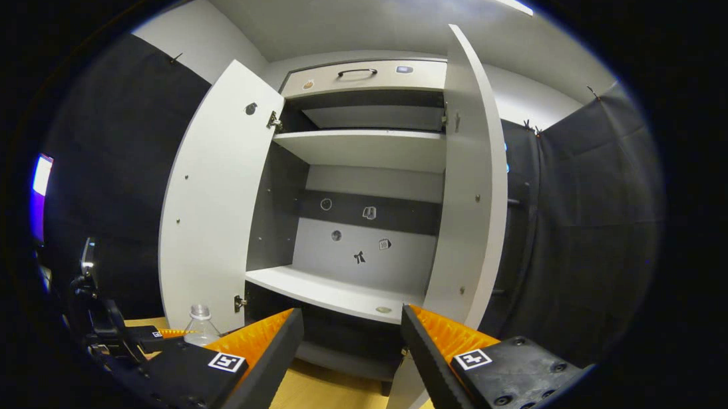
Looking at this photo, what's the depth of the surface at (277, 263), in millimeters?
641 mm.
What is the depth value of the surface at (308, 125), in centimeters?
71.1 cm.
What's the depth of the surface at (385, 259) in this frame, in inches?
25.7 in.
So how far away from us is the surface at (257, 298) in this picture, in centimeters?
54.6 cm.
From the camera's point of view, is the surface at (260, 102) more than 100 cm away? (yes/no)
No.
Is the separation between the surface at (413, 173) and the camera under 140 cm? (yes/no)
Yes.
